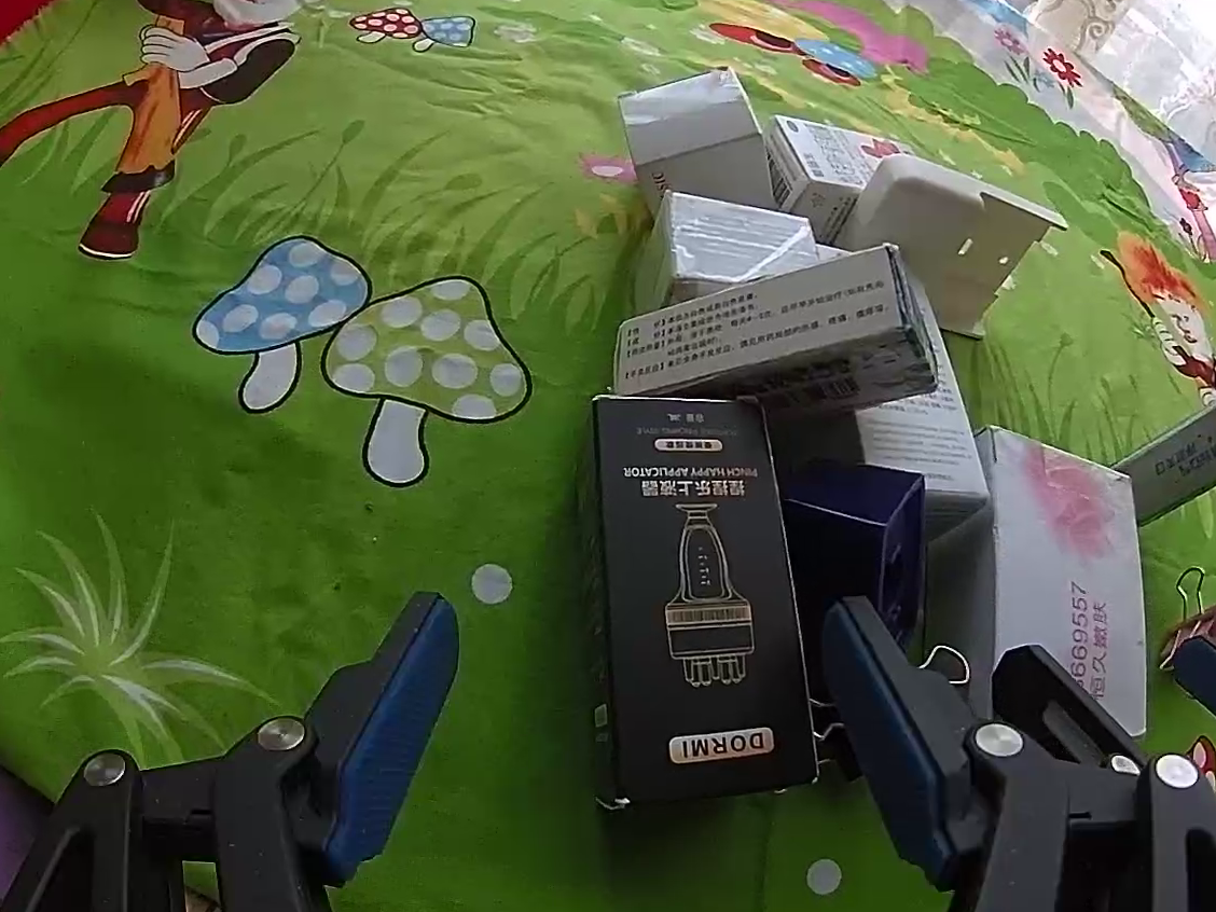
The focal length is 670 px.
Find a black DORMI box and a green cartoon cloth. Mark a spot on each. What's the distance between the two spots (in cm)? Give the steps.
Black DORMI box: at (705, 710), depth ≈ 11.3 cm
Green cartoon cloth: at (215, 331), depth ≈ 16.4 cm
Gap across the image ≈ 15.6 cm
Depth gap = 16.4 − 11.3 = 5.1 cm
Distance = √(gap across the image² + depth gap²) = √(15.6² + 5.1²) = 16.4 cm
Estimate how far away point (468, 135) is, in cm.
23.1
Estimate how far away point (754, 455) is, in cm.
14.1
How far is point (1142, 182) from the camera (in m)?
0.411
